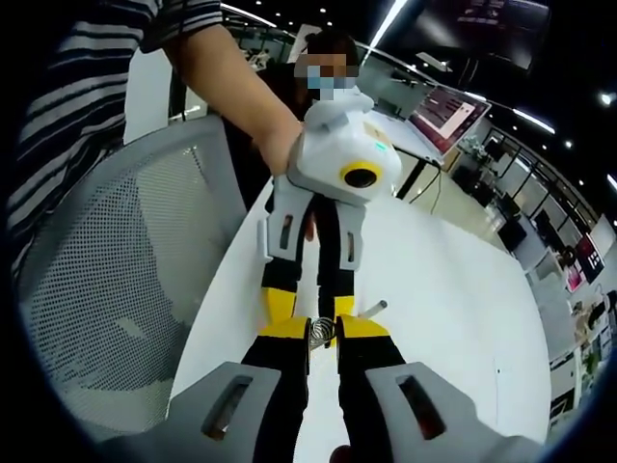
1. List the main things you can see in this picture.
There are two grippers with black and yellow tips, a metal coil, a white table, a chair, people and some screens in an office.
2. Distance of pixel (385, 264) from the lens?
35.7 centimetres
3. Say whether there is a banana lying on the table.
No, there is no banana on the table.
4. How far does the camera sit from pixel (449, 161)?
395.0 centimetres
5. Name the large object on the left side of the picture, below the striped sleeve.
It is a grey mesh chair.
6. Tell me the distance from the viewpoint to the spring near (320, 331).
11.8 centimetres
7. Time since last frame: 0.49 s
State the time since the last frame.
The time since the last frame is 0.49 s.
